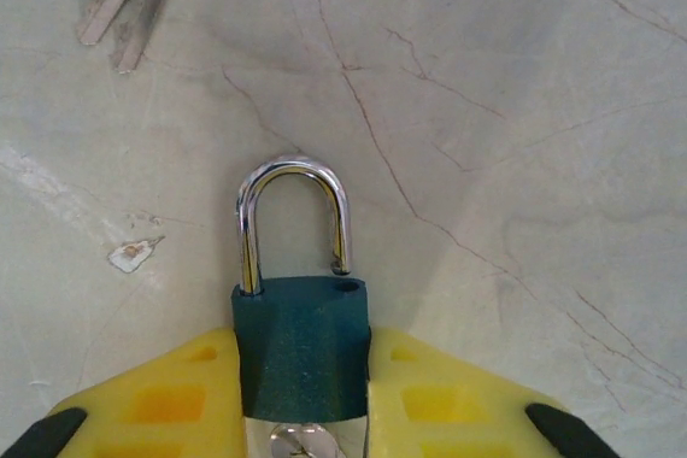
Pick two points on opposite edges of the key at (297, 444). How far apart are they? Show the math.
True span ≈ 1.4 cm
Edge pixels: (269, 444), (338, 444)
Apparent span = 338 - 269 = 69 px
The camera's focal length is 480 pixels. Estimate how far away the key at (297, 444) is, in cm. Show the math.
Depth = focal length * true span / apparent span = 480 * 1.4 / 69 = 9.7 cm
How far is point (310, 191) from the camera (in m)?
0.089
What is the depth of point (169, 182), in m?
0.088
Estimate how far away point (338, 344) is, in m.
0.082
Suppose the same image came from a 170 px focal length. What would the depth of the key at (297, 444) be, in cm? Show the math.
Depth = focal length * true span / apparent span = 170 * 1.4 / 69 = 3.4 cm
